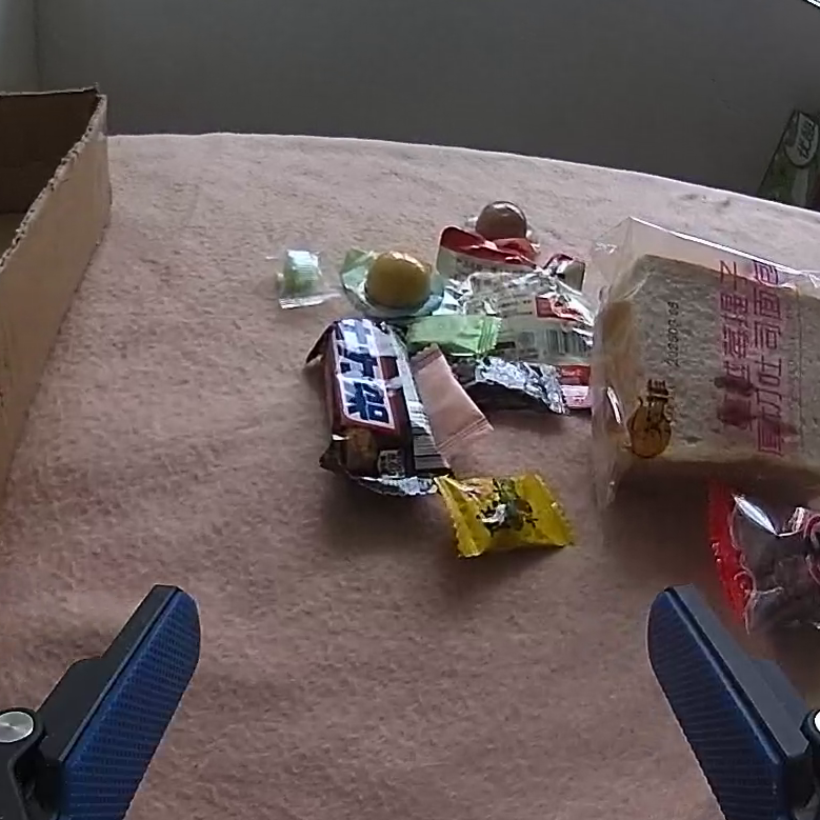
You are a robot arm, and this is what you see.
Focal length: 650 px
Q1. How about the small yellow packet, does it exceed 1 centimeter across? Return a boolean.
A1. true

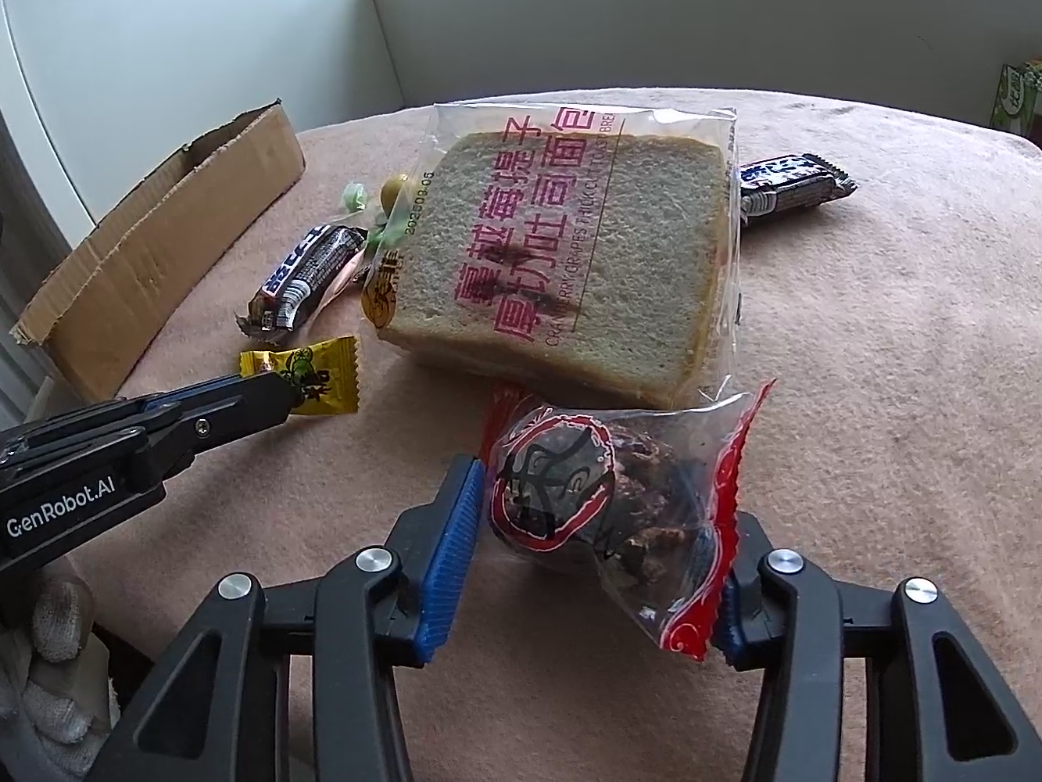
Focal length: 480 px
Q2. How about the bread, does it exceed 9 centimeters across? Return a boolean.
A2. false

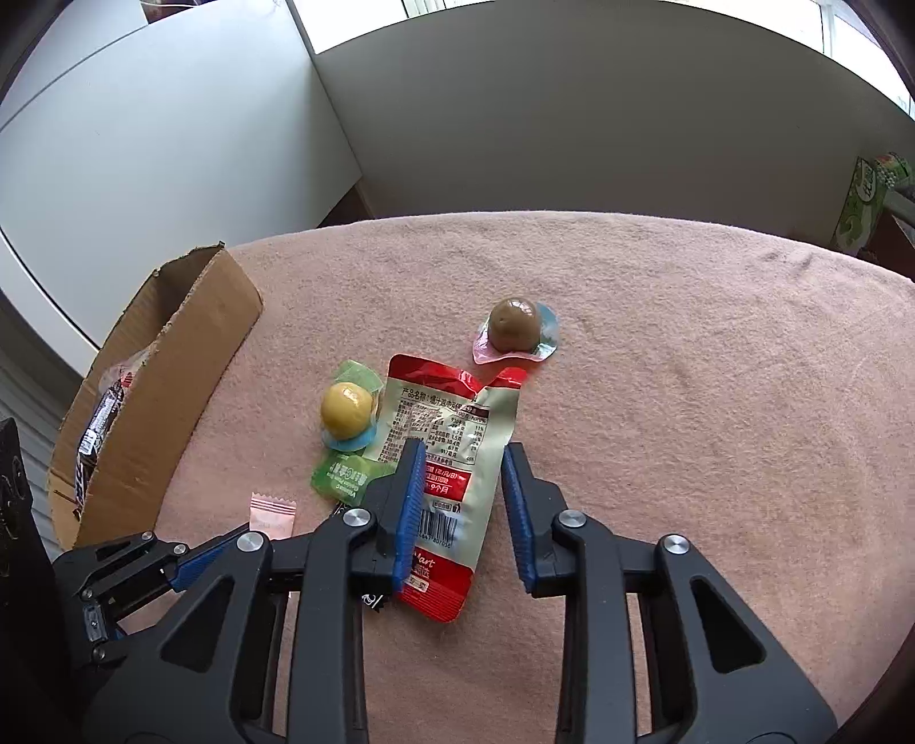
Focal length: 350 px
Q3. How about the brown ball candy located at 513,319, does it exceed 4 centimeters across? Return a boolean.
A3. false

